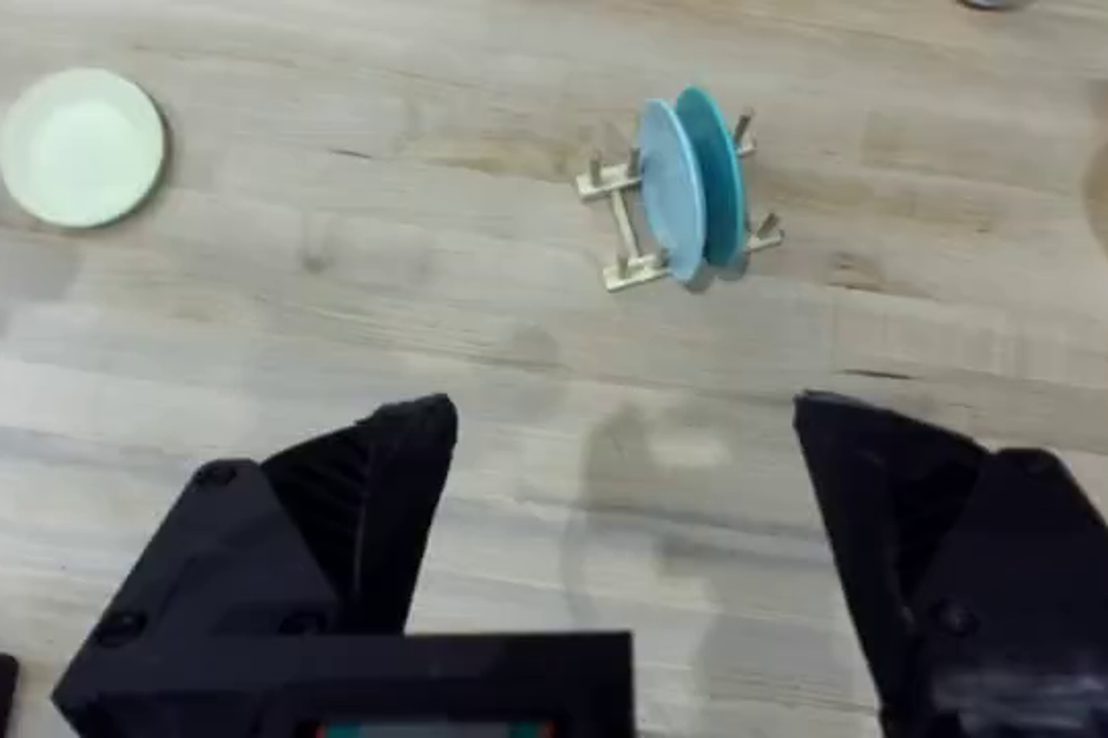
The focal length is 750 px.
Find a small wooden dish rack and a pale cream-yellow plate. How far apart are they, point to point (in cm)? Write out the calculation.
Small wooden dish rack: pixel (622, 228), depth ≈ 52.5 cm
Pale cream-yellow plate: pixel (85, 144), depth ≈ 53.5 cm
Offset in the image plane ≈ 38.9 cm
Depth offset = 53.5 - 52.5 = 1.0 cm
Straight-line distance = √(offset in the image plane² + depth offset²) = √(38.9² + 1.0²) = 38.9 cm
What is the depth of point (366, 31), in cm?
54.6
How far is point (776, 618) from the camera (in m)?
0.511
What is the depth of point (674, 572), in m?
0.514
